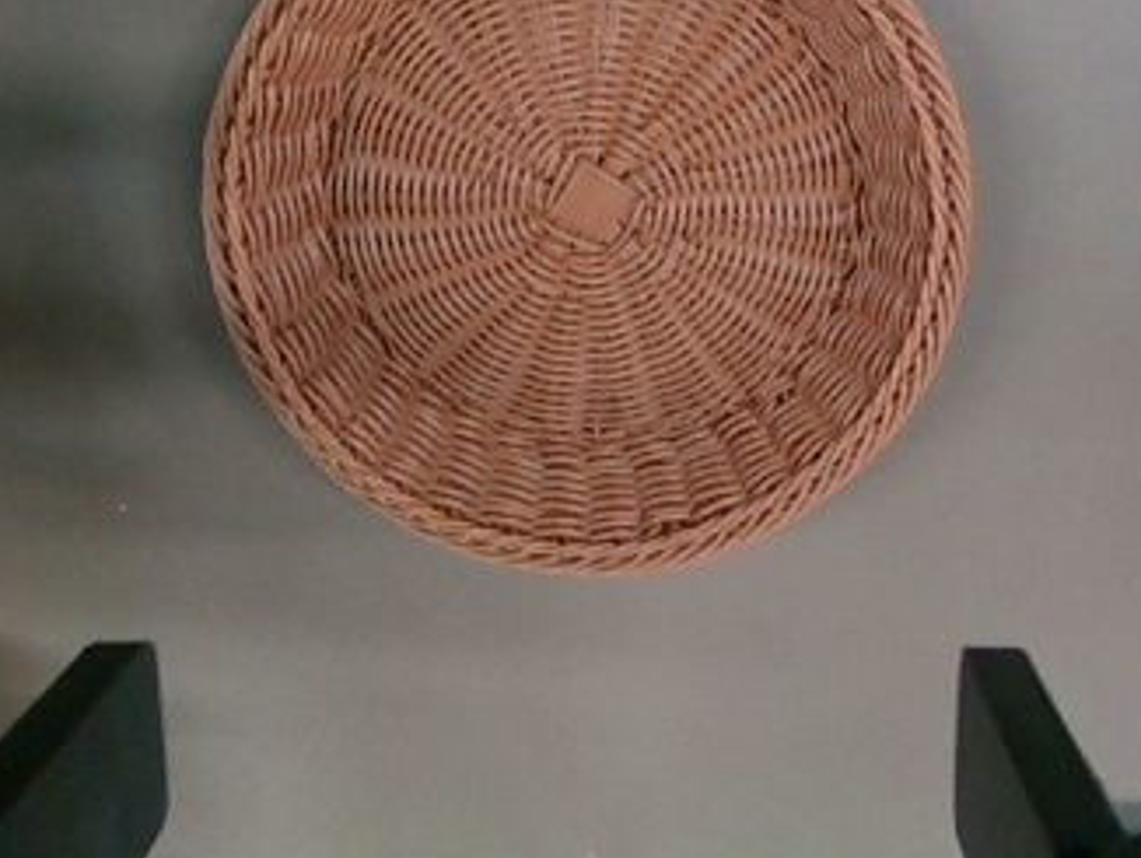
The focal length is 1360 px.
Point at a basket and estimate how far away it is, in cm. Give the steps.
Pixel: (586, 176)
Edge pixels: (204, 203), (967, 203)
Apparent size = 967 − 204 = 763 px
Real size ≈ 29.0 cm
Depth = focal length × real size ÷ apparent size = 1360 × 29.0 ÷ 763 = 51.7 cm
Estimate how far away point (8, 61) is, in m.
0.555
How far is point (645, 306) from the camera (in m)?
0.566
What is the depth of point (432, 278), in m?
0.565
